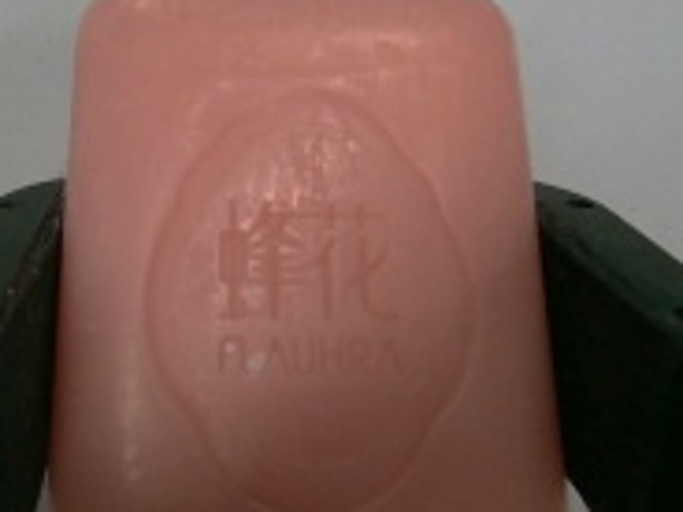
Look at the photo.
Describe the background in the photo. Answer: A plain, light grey surface.
Looking at this photo, what's the depth of the pink soap bar at (302, 306)? Measure in centimetres. Answer: 7.4 cm
How far is the point at (532, 235) from where the picture was taken? Measure in centimetres. Answer: 8.6 cm
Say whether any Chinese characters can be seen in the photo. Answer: Yes, they can.
Distance between the pink soap bar at (302, 306) and the point at (335, 217) please
Measure in centimetres. Answer: 0.9 cm
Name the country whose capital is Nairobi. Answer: Nairobi is the capital of Kenya.
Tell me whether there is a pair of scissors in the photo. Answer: No, there isn't.
